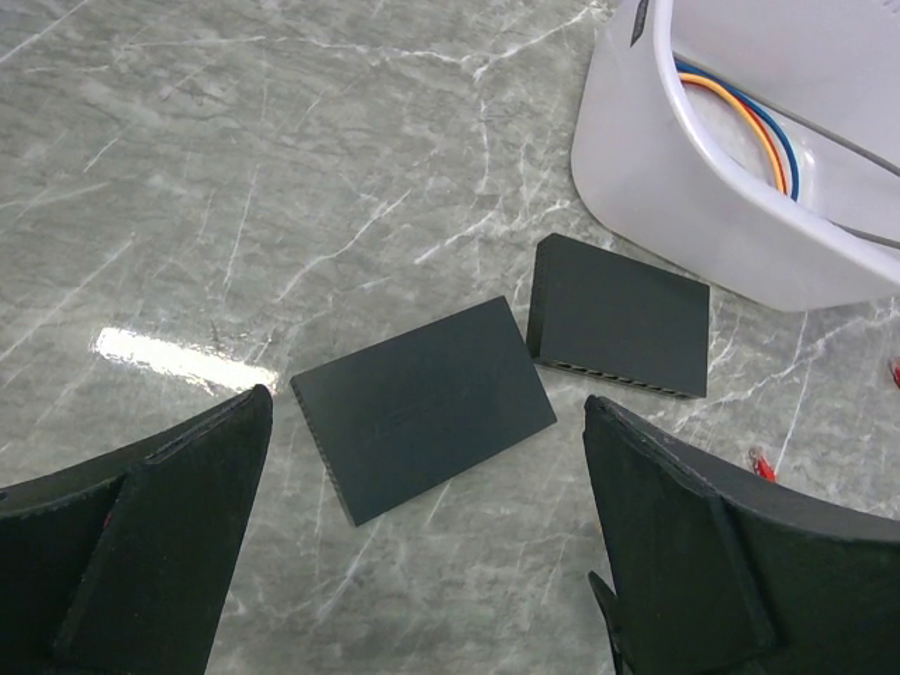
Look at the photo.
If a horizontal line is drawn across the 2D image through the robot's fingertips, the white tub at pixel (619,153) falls above it.
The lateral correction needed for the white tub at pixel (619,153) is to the right.
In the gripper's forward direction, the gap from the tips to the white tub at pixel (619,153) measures 28 cm.
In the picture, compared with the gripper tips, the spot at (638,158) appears higher.
